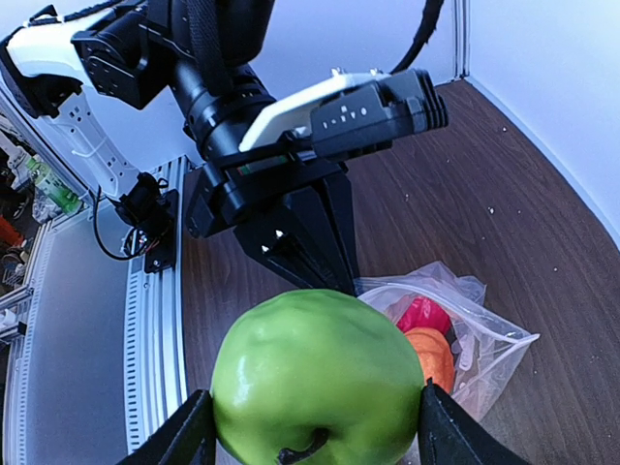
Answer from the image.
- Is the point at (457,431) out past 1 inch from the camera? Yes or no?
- yes
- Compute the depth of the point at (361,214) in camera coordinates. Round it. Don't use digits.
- twenty-one inches
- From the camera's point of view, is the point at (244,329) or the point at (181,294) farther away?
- the point at (181,294)
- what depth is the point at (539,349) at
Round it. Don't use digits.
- thirteen inches
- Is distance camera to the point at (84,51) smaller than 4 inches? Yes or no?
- no
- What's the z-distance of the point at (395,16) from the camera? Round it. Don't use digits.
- twenty-three inches
